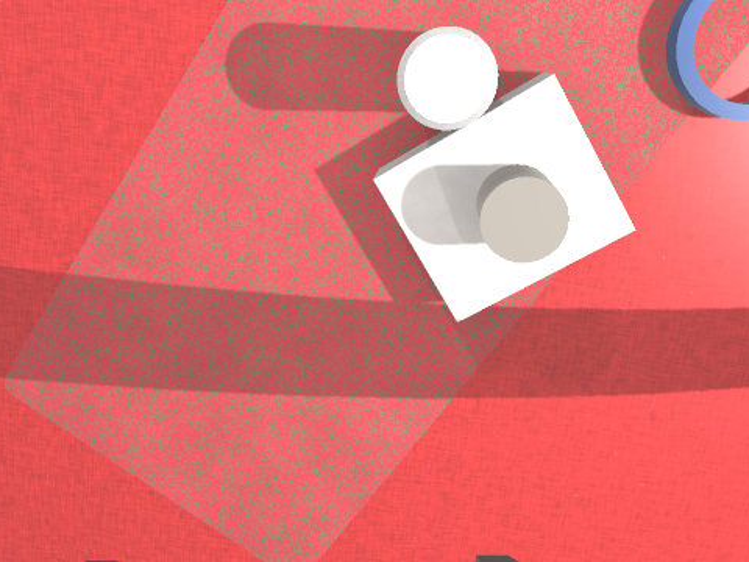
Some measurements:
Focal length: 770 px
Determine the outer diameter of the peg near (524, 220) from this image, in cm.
approx. 5 cm
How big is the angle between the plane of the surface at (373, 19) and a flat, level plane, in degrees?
approx. 0°
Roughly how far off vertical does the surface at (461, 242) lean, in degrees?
approx. 90°
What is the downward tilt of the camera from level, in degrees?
approx. 73°
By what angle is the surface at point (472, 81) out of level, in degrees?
approx. 0°
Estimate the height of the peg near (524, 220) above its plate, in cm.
approx. 5 cm
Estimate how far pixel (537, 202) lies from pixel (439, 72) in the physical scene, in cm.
approx. 10 cm
